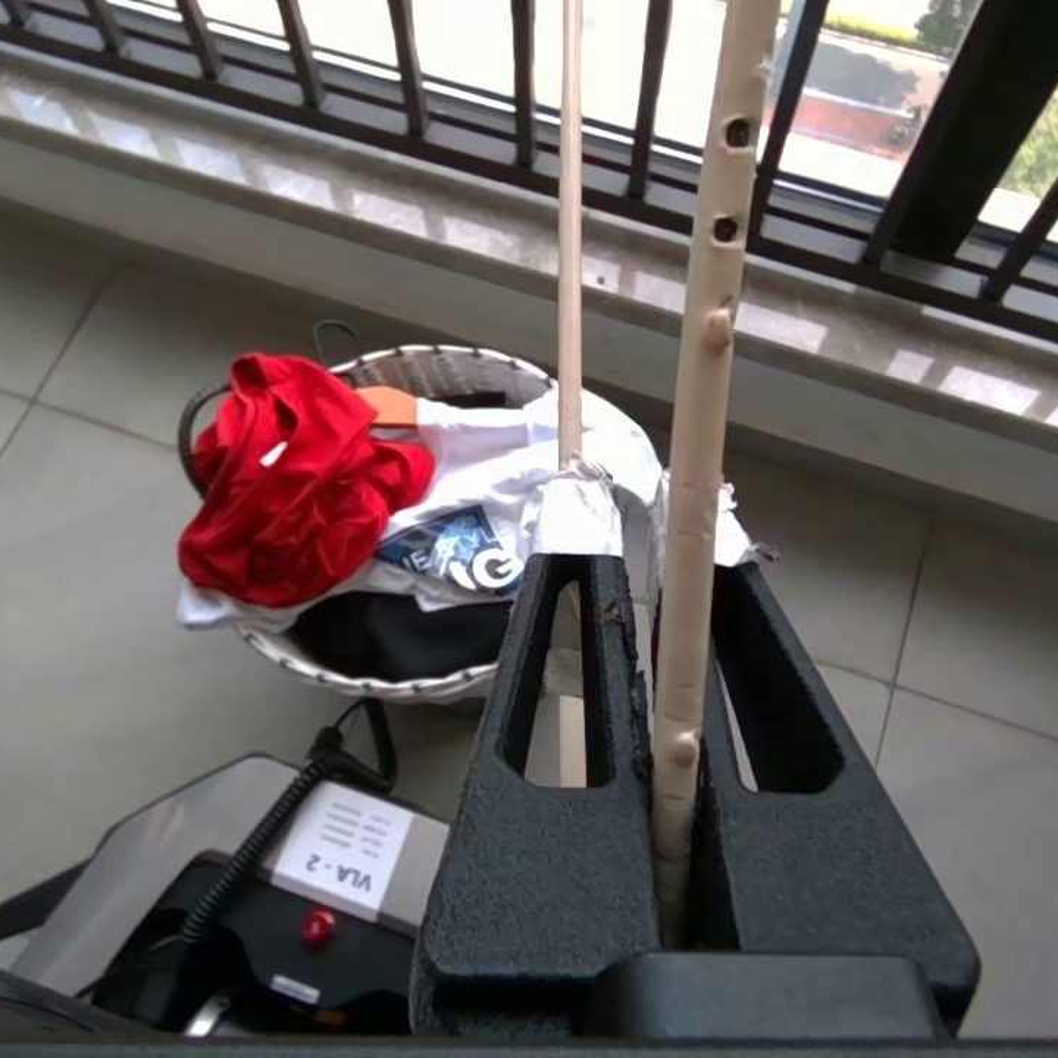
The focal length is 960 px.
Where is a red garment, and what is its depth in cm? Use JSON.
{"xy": [284, 534], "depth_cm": 79.4}
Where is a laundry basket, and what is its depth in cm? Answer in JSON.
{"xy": [440, 372], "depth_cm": 96.7}
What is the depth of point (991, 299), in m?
0.958
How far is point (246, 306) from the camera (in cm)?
135.1
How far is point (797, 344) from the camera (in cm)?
100.9
